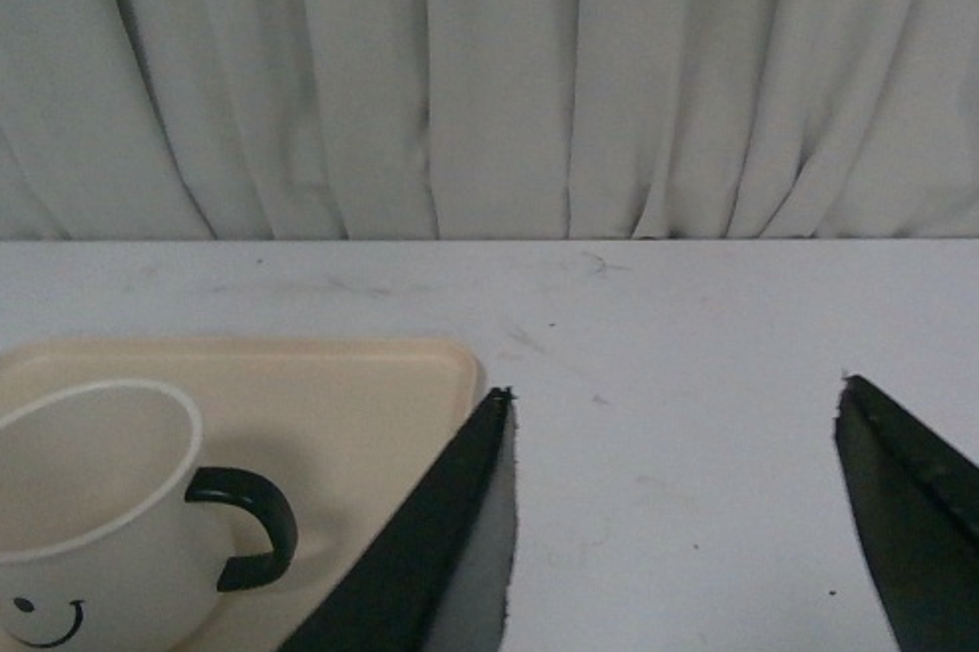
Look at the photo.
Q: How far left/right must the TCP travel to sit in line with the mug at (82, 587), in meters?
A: left 0.186 meters
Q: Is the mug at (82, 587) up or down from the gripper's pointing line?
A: down
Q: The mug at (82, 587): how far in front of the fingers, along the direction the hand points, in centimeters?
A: 10.2 centimeters
